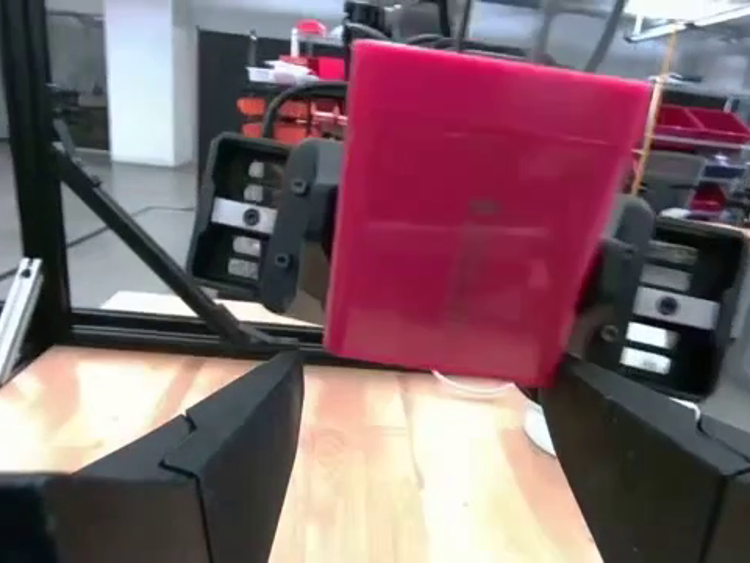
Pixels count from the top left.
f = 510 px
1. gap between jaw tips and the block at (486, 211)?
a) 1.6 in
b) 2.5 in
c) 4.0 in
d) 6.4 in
a) 1.6 in
